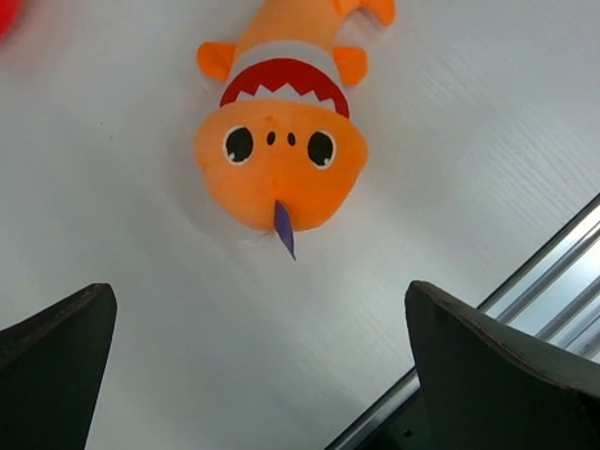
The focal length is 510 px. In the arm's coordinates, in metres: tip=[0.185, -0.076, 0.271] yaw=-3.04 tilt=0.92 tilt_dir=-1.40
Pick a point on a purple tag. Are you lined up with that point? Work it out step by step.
Purple tag: pixel (281, 215)
Going straight down, the gripper lands at: (293, 268)
Gap right in the image ≈ -0.003 m
Gap up in the image ≈ 0.036 m
Image right, in the arm's axes = (cos(yaw), sin(yaw)) = (cos(-3.04), sin(-3.04)) = (-0.995, -0.101)
Image up, in the arm's axes = (-sin(yaw), cos(yaw)) = (0.101, -0.995)
Move = gap right × image right + gap up × image up = -0.003 × (-0.995, -0.101) + 0.036 × (0.101, -0.995) = (0.007, -0.036) m
Target = tip + move = (0.185, -0.076) + (0.007, -0.036) = (0.192, -0.112) m
Distance to move = √(0.007² + (-0.036)²) = 0.037 m
Lined up (within 0.02 m)? 0.037 ≥ 0.02, so no
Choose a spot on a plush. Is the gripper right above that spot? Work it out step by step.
Plush: pixel (281, 150)
Going straight down, the gripper lands at: (293, 268)
Gap right in the image ≈ -0.002 m
Gap up in the image ≈ 0.075 m
Image right, in the arm's axes = (cos(yaw), sin(yaw)) = (cos(-3.04), sin(-3.04)) = (-0.995, -0.101)
Image up, in the arm's axes = (-sin(yaw), cos(yaw)) = (0.101, -0.995)
Move = gap right × image right + gap up × image up = -0.002 × (-0.995, -0.101) + 0.075 × (0.101, -0.995) = (0.010, -0.074) m
Target = tip + move = (0.185, -0.076) + (0.010, -0.074) = (0.195, -0.150) m
Distance to move = √(0.010² + (-0.074)²) = 0.075 m
Lined up (within 0.02 m)? 0.075 ≥ 0.02, so no
